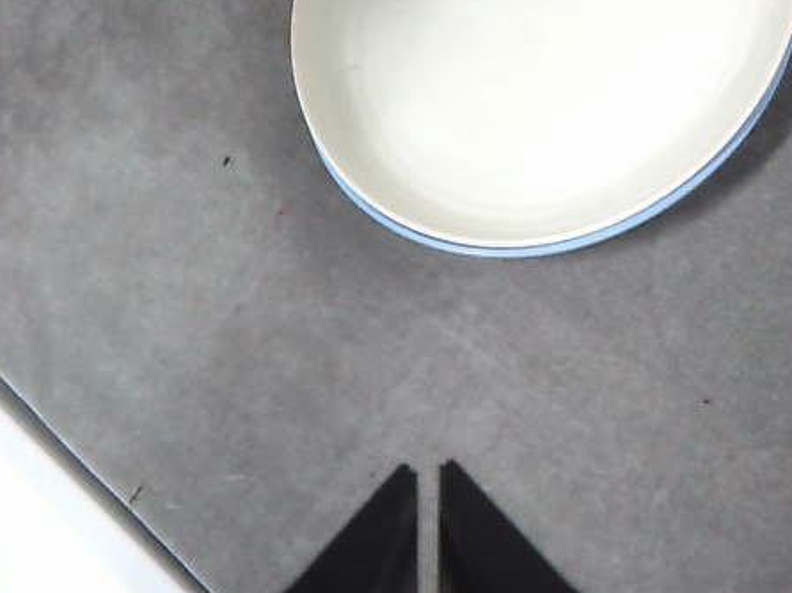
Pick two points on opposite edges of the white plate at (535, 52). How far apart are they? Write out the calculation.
True size ≈ 19.8 cm
Edges: (293, 63), (782, 63)
Apparent size = 782 − 293 = 489 px
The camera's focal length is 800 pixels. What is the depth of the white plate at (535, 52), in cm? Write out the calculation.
Distance from the camera = focal length × true size ÷ apparent size = 800 × 19.8 ÷ 489 = 32.4 cm
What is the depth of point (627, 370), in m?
0.29
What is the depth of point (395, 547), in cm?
9.4
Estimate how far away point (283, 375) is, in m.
0.35
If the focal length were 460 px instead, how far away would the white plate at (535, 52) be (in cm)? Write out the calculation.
Distance from the camera = focal length × true size ÷ apparent size = 460 × 19.8 ÷ 489 = 18.6 cm
